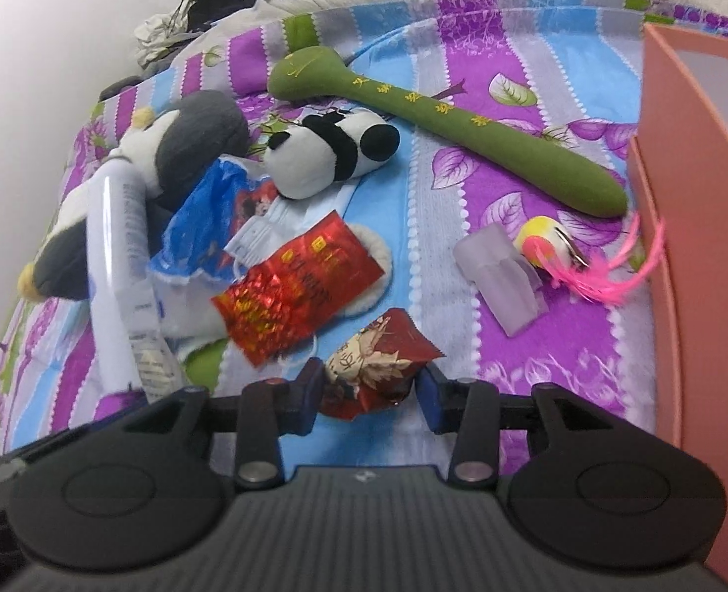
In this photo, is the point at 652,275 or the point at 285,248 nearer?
the point at 652,275

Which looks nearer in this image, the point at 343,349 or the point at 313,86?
the point at 343,349

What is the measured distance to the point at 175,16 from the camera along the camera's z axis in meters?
1.151

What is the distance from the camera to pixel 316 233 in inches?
8.65

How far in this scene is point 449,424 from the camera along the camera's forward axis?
10.6cm

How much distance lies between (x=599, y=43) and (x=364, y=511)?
0.464m

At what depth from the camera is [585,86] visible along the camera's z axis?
9.93 inches

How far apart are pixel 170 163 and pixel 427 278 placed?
0.256 m

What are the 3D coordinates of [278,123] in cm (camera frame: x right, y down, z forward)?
(-9.5, -18.9, 36.6)

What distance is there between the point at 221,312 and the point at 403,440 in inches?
5.37

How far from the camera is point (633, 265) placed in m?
0.175

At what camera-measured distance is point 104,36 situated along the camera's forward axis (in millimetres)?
1006

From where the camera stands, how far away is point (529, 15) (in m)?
0.299

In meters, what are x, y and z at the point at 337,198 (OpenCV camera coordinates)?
(-0.021, -0.077, 0.283)

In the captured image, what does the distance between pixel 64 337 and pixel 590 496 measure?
0.525m

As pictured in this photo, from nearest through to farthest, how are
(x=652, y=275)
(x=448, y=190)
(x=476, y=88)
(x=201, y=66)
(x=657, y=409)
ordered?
(x=657, y=409) < (x=652, y=275) < (x=448, y=190) < (x=476, y=88) < (x=201, y=66)

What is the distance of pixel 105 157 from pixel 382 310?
764 mm

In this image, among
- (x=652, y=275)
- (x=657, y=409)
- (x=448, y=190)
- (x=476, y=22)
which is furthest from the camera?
(x=476, y=22)

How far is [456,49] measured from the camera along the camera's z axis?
1.110ft

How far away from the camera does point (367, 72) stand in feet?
1.216

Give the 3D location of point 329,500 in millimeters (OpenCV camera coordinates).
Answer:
(-6, 35, 56)

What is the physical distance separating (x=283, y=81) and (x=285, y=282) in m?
0.304

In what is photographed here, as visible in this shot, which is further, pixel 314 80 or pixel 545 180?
pixel 314 80
